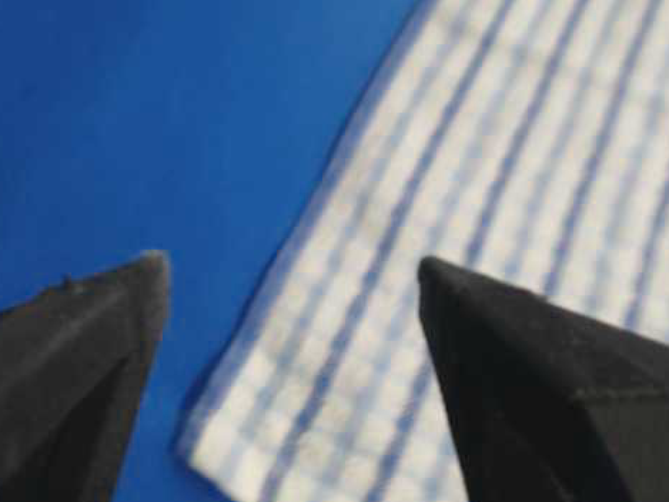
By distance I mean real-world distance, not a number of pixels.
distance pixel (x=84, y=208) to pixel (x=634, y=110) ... 216 mm
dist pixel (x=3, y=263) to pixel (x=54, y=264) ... 17 mm
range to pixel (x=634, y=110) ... 365 mm
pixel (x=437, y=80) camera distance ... 365 mm
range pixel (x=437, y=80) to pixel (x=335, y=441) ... 155 mm
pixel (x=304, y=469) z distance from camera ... 282 mm
